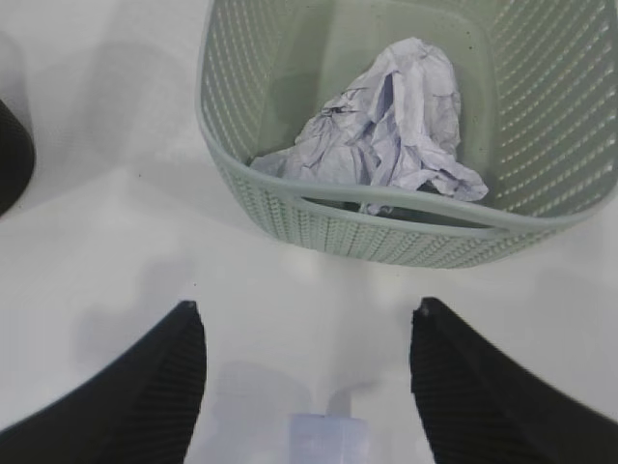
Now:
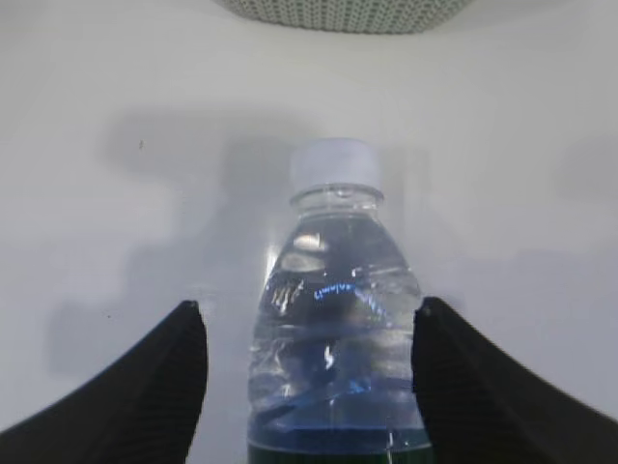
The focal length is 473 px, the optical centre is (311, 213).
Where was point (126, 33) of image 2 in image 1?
[170, 249]
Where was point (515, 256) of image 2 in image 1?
out of view
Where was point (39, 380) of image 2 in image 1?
out of view
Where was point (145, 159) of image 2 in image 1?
hidden
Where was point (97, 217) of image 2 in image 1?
hidden
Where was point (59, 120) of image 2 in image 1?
[99, 338]
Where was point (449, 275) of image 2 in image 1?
out of view
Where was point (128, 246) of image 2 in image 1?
out of view
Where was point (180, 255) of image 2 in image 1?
out of view
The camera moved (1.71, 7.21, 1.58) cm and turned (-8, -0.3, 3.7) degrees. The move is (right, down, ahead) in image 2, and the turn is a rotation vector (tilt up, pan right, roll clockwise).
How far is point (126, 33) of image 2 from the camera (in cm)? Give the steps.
Same point in image 1: (170, 249)
Lens distortion: small
Corrected for the turn = (170, 249) rotated by (8, 0.3, -3.7) degrees = (173, 192)
Disparity in y = 192 - 33 = 159 px
Pixels from centre = 192 - 213 = -21 px
Depth = (focal length * move down - pixels from centre * move ahead) / disparity = (473 * 7.21 - (-21) * 1.58) / 159 = (3410.33 - (-33.18)) / 159 = 3443.51 / 159 = 21.7 cm
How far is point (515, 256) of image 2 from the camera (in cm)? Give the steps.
Same point in image 1: out of view, so can't triangulate
Depth: about 19.1 cm
